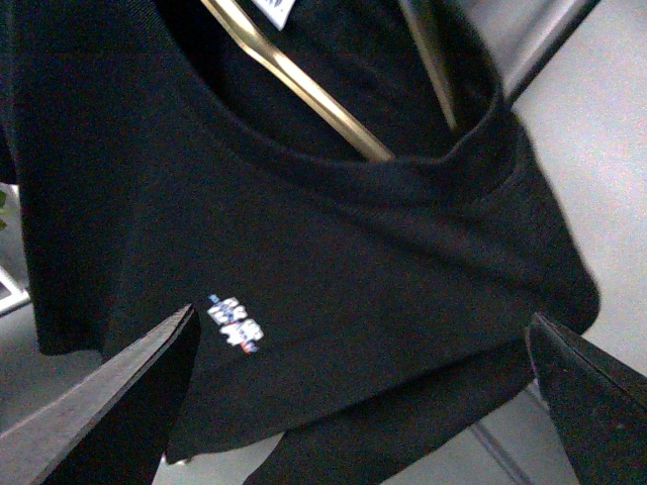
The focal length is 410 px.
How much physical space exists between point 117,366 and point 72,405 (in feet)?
0.035

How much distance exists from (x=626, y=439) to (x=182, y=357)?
3.49 inches

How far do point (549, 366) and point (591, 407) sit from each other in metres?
0.014

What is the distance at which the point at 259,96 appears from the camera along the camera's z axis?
15.7cm

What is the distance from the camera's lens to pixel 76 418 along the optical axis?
6.3 centimetres

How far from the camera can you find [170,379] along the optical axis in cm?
8.4

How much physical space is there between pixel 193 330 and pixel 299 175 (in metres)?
0.072

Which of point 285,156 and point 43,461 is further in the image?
point 285,156

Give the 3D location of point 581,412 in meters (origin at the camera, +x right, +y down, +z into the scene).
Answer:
(0.054, 0.034, 0.084)

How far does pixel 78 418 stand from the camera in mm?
63

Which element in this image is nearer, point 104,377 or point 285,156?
point 104,377

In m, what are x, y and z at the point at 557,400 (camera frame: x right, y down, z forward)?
(0.053, 0.034, 0.090)

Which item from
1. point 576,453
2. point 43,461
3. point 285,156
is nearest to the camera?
point 43,461

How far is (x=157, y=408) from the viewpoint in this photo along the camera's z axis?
80 mm

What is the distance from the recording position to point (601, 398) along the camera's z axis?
78 mm

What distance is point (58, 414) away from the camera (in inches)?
2.51

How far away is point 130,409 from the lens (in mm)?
71
